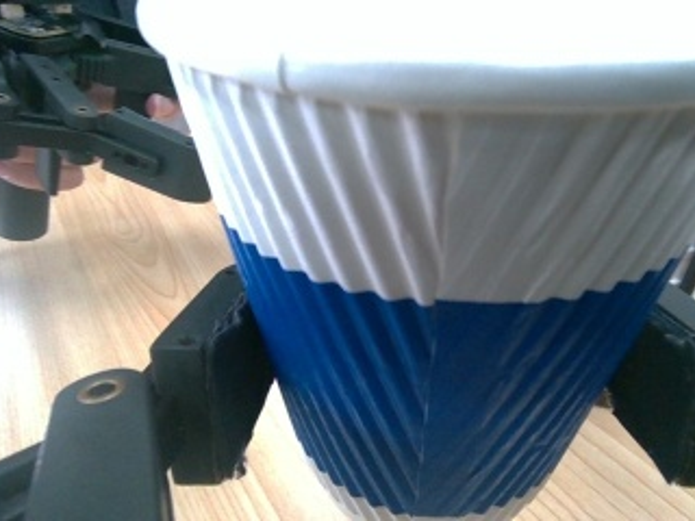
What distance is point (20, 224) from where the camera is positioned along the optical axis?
25.6 cm

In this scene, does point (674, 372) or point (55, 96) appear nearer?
point (674, 372)

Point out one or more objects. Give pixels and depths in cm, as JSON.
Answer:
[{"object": "paper cup", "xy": [452, 326], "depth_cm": 5.2}]

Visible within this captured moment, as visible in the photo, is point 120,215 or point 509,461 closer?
point 509,461

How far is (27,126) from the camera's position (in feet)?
0.527

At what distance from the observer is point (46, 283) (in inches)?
11.63

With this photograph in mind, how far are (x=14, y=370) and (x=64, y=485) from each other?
0.229 metres

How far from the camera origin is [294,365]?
6.9 centimetres

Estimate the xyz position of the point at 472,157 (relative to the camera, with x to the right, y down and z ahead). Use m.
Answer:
(0.011, -0.009, 0.040)

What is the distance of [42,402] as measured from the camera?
0.220 m

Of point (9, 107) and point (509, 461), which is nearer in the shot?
point (509, 461)

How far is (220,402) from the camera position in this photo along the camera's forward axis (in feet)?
0.234

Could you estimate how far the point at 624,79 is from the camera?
3.5cm

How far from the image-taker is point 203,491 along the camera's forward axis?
0.586 ft

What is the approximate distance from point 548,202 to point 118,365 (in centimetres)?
23.7

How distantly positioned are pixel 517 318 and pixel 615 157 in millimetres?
20

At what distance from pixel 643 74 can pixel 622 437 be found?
191 mm

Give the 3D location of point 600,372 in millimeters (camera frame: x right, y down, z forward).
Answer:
(36, 16, 63)
